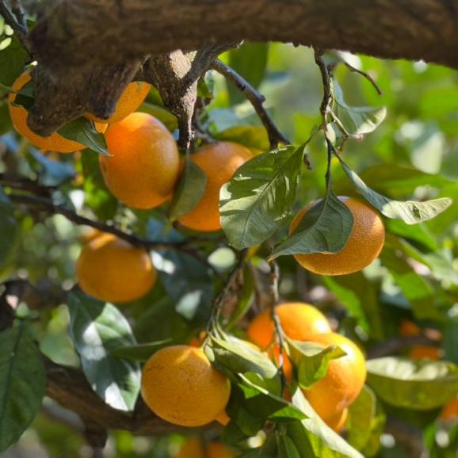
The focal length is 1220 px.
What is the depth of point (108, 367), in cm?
96.1
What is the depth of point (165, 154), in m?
0.901
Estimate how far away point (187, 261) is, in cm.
111.6
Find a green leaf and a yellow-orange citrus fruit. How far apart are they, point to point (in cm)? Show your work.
Green leaf: at (100, 346), depth ≈ 97.7 cm
Yellow-orange citrus fruit: at (140, 161), depth ≈ 89.1 cm
Offset in the image plane ≈ 14.9 cm
Depth offset = 97.7 - 89.1 = 8.6 cm
Total distance = √(offset in the image plane² + depth offset²) = √(14.9² + 8.6²) = 17.2 cm
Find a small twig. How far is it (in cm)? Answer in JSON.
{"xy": [253, 101], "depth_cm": 90.3}
